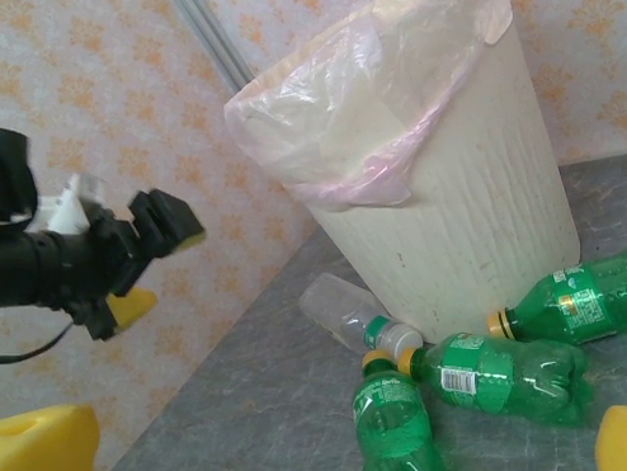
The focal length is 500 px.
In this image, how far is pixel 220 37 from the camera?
88.5 centimetres

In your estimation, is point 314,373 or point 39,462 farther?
point 314,373

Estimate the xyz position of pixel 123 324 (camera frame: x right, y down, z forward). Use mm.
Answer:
(-180, 85, 483)

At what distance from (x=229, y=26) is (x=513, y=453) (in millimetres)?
797

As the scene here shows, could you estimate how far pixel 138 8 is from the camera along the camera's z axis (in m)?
0.817

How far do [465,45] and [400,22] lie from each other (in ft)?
0.178

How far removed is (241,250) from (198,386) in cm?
27.6

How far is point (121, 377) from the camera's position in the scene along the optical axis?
2.458 feet

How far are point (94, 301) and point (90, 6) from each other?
0.539 meters

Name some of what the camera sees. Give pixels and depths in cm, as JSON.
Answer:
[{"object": "bin", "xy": [432, 184], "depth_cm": 37.8}, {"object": "green bottles", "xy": [400, 444], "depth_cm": 36.0}]

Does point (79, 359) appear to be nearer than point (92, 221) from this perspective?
No

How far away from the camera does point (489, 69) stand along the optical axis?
35.9 centimetres

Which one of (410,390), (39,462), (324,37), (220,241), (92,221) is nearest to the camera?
(39,462)

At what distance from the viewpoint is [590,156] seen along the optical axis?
617mm

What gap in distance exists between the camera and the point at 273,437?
1.729 ft

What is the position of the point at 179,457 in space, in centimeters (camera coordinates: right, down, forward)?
(-15.8, 26.3, 59.3)

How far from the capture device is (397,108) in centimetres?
34.1

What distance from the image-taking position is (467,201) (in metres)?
0.388
